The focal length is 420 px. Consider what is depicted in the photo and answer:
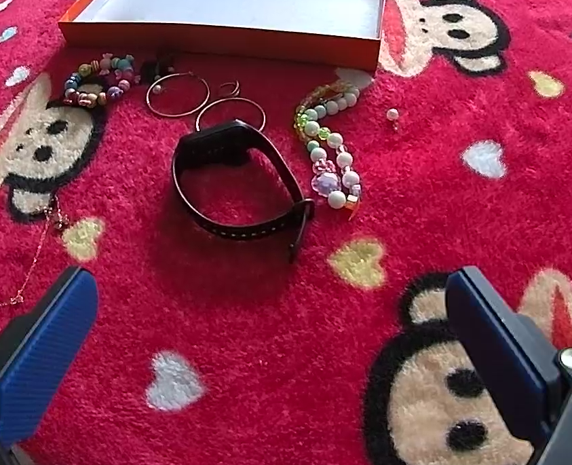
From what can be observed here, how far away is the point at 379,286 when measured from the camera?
0.687ft

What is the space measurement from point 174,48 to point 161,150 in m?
0.114

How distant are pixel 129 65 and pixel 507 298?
1.055ft

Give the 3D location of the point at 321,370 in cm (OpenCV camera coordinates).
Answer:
(1.7, 6.7, 19.1)

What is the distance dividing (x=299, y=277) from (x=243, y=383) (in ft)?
0.204

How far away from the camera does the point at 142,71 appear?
310 millimetres

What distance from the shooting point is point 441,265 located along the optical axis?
0.212m

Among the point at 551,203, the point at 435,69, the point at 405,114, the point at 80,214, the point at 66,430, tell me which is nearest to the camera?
the point at 66,430

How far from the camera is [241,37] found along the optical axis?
0.960 ft

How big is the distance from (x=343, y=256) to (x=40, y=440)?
0.194 m

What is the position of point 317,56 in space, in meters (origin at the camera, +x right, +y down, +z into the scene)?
(0.025, -0.132, 0.294)

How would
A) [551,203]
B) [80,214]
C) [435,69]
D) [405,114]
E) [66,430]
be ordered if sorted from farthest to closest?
[435,69] > [405,114] > [80,214] > [551,203] > [66,430]

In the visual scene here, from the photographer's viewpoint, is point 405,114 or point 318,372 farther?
point 405,114

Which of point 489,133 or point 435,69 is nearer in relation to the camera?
point 489,133

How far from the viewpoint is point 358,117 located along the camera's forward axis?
0.894 ft

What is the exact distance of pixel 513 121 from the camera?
0.831 feet

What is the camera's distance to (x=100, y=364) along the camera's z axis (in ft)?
0.648

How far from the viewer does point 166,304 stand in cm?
21.3

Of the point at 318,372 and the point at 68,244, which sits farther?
the point at 68,244

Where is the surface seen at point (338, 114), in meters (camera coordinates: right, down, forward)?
(0.036, -0.080, 0.275)

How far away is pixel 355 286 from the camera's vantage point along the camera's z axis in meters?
0.210

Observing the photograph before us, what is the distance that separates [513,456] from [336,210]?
167 millimetres

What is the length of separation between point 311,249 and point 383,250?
0.126 feet
